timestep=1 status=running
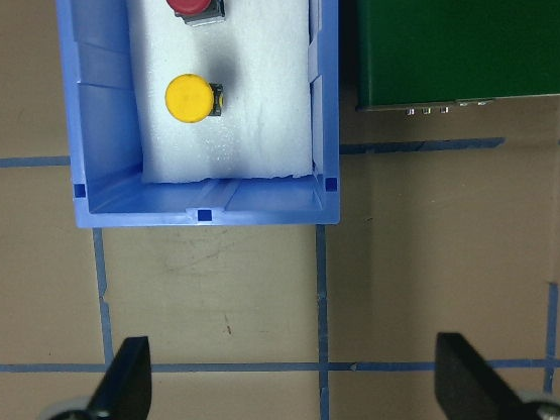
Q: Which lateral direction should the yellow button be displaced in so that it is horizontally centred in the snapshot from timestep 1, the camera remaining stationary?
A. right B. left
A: A
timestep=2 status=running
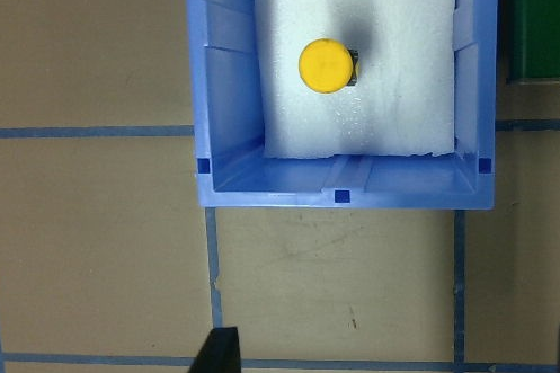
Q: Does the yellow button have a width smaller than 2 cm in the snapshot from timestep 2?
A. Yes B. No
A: B
